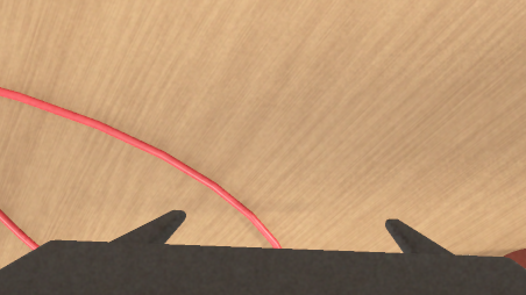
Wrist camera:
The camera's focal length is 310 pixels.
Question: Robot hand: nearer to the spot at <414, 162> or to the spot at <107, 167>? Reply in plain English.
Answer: Checking the spot at <414, 162> against the spot at <107, 167>, the one nearer my gripper is the spot at <414, 162>.

